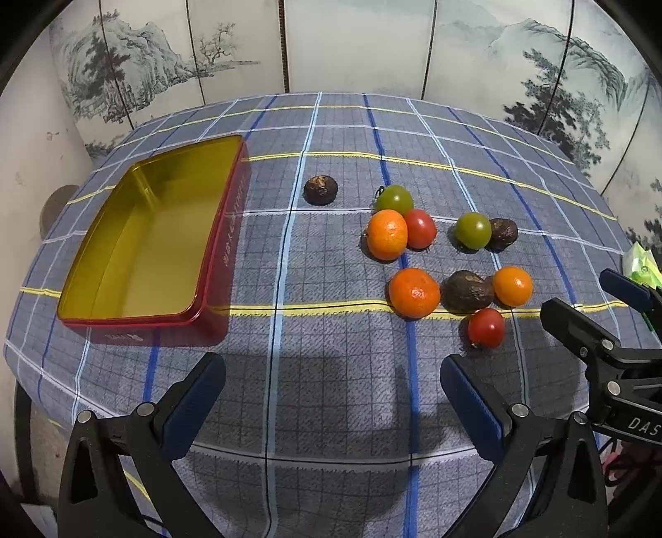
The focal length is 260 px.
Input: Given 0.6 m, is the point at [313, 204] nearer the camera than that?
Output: yes
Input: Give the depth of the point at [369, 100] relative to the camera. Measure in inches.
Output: 18.0 in
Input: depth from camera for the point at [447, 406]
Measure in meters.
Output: 0.149 m
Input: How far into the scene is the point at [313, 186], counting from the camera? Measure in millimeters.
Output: 242 mm
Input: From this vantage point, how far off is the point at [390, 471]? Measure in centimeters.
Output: 12.4 cm
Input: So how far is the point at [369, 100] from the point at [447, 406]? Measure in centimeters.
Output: 57.6 cm
